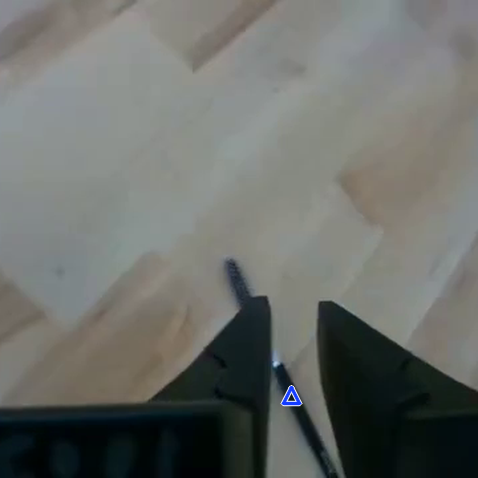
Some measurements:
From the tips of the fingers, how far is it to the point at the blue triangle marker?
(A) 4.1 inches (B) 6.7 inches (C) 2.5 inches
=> (A)
